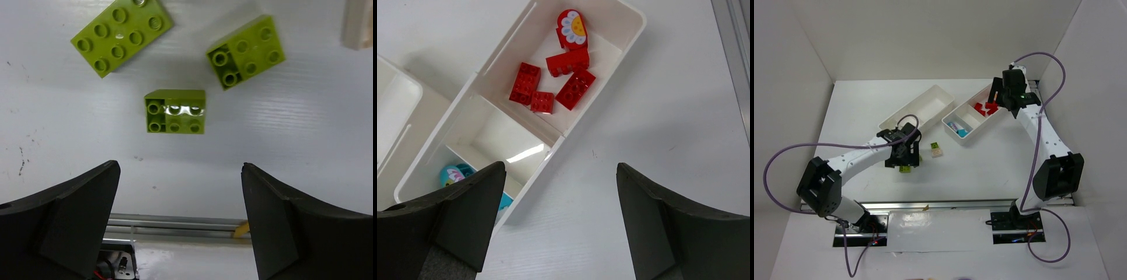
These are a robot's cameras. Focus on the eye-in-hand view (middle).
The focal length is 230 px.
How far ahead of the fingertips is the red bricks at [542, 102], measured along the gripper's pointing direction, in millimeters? 185 millimeters
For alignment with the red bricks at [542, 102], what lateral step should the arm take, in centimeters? left 3.5 centimeters
